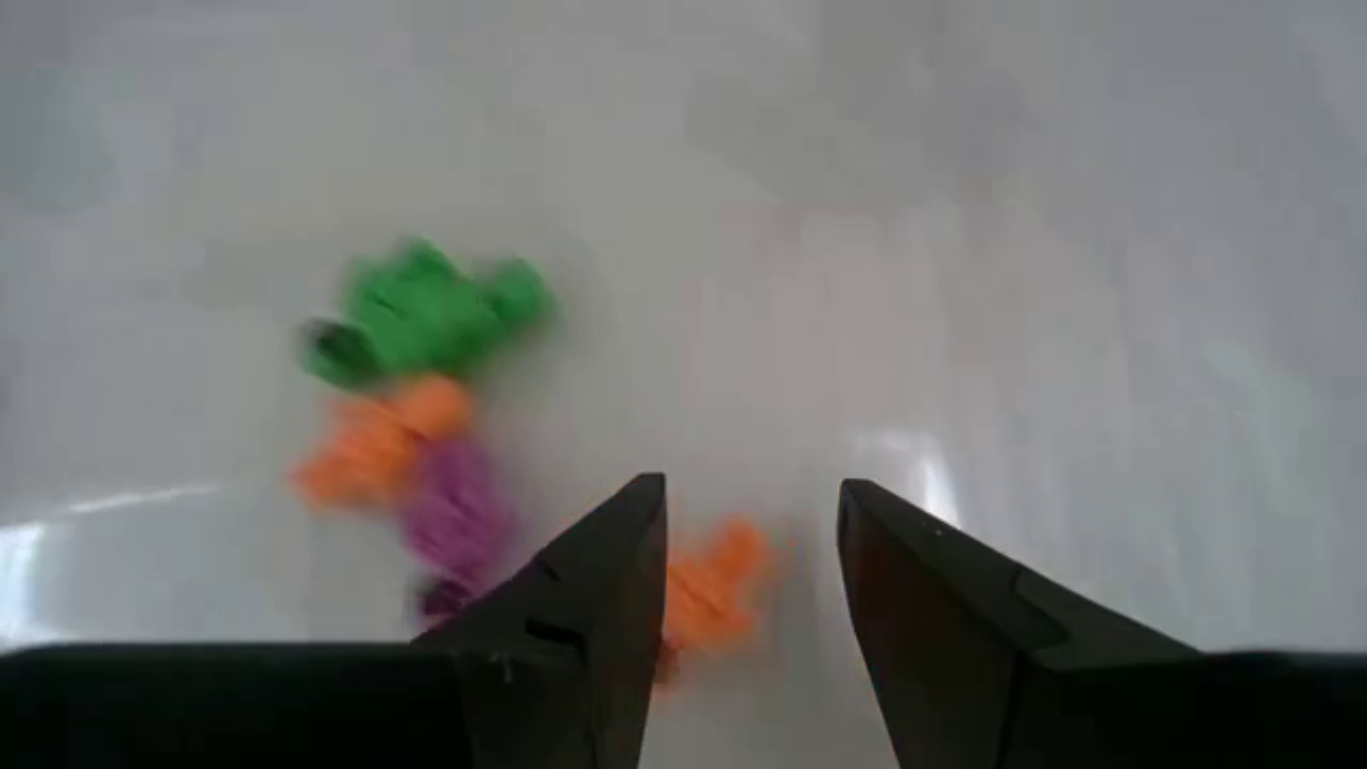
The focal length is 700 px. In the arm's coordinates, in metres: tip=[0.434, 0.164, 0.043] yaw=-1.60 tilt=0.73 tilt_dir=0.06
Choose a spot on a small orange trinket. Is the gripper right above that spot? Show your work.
Small orange trinket: pixel (705, 582)
Spot straight below the gripper: (750, 539)
Gap right in the image: about -0.009 m
Gap up in the image: about -0.008 m
Image right, in the arm's axes = (cos(yaw), sin(yaw)) = (cos(-1.60), sin(-1.60)) = (-0.029, -1.000)
Image up, in the arm's axes = (-sin(yaw), cos(yaw)) = (1.000, -0.029)
Move = gap right * image right + gap up * image up = -0.009 * (-0.029, -1.000) + (-0.008) * (1.000, -0.029) = (-0.008, 0.009) m
New position = tip + move = (0.434, 0.164) + (-0.008, 0.009) = (0.426, 0.173) m
Distance to move = sqrt((-0.008)^2 + 0.009^2) = 0.012 m
Lined up (within 0.02 m)? 0.012 < 0.02, so yes
